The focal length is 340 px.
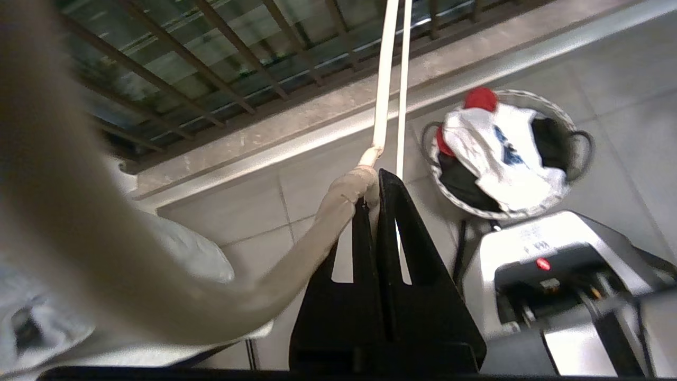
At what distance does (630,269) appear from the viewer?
0.846 m

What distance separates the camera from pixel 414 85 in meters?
1.073

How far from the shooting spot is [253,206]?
1.354 m

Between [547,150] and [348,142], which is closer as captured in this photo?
[547,150]

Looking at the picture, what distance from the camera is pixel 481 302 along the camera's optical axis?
3.091 feet

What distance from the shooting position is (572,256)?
898 millimetres

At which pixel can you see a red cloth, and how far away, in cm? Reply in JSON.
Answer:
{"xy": [479, 98], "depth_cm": 90.3}

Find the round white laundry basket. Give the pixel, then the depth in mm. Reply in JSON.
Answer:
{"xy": [491, 215], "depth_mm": 907}

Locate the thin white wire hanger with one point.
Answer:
(404, 80)

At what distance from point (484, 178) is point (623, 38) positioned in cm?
77.4

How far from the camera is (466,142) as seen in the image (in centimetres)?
89.1

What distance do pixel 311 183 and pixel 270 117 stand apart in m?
0.285

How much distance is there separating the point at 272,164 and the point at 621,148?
3.893 feet

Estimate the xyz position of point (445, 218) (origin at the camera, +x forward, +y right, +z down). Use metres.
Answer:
(1.212, 0.376, 0.087)

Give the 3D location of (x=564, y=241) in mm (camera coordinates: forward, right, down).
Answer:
(900, 596, 125)

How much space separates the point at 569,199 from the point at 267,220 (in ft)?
3.422

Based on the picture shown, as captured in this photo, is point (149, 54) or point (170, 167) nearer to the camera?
point (149, 54)

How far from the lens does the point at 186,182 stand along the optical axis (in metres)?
1.317

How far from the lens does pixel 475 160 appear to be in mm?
880
